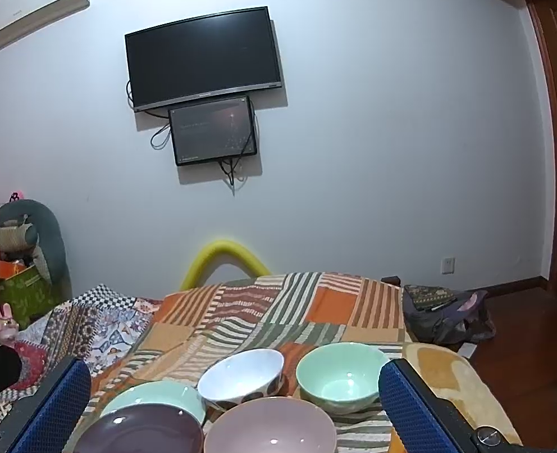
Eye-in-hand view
Input: Distance of the surface at (300, 184) relative to the surface at (429, 146) in m? A rough figure will do. Leave out the unit.
Output: 0.7
Input: what is distance of the surface at (347, 156) to the camera
Measure in m. A rough figure will do. Leave out the unit.
Output: 1.7
Input: For this photo, is the surface at (429, 146) or the surface at (301, 284) closer to the camera?
Output: surface at (301, 284)
Input: Which sits further from the lens, the surface at (202, 312) or the surface at (300, 184)?
Output: surface at (300, 184)
Input: What's the camera depth reading for the surface at (75, 61) in m? A rough figure will do. Leave out the unit.
Output: 1.5
Input: I'd like the distance from the camera to the surface at (74, 343). Measure in m. A rough figure will do. Leave out the unit.
Output: 0.9
Input: Tell me the distance between the surface at (75, 61) and the surface at (74, 343). Measure in m. A rough figure will do. Leave out the unit.
Output: 1.5
